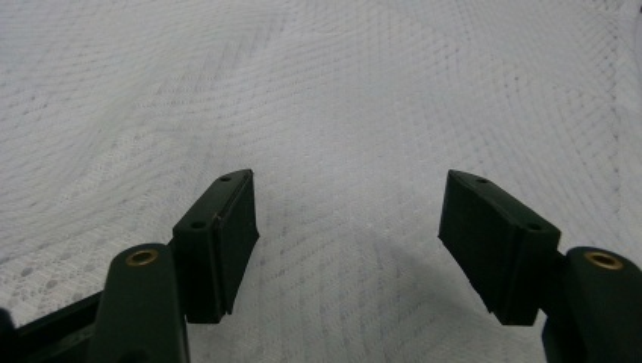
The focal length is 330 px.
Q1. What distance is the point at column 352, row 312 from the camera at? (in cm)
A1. 10 centimeters

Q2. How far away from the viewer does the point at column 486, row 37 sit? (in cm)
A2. 20 centimeters

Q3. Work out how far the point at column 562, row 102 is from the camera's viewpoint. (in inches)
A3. 7 inches

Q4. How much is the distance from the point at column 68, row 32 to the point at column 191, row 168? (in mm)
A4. 106 millimeters

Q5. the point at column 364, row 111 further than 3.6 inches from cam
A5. Yes

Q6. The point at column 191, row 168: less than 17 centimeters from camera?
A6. Yes

